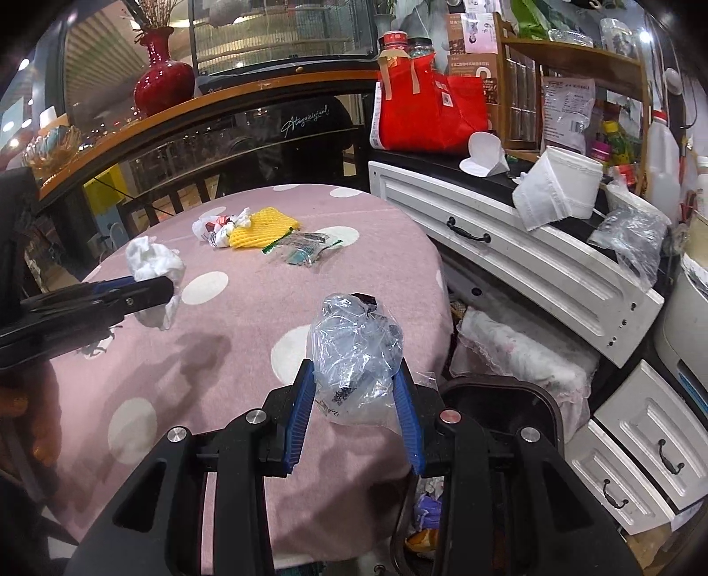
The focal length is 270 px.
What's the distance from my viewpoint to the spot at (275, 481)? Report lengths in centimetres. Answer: Roughly 13.6 centimetres from the viewpoint.
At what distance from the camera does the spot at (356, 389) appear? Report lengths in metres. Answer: Maybe 0.115 metres.
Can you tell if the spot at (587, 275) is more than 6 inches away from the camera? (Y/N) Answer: Y
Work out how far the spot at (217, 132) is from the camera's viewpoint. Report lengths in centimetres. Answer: Looks like 101.9 centimetres.
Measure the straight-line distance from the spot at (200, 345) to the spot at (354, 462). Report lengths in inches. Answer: Around 7.2 inches, point to point.
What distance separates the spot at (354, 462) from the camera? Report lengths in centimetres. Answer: That's 14.5 centimetres.
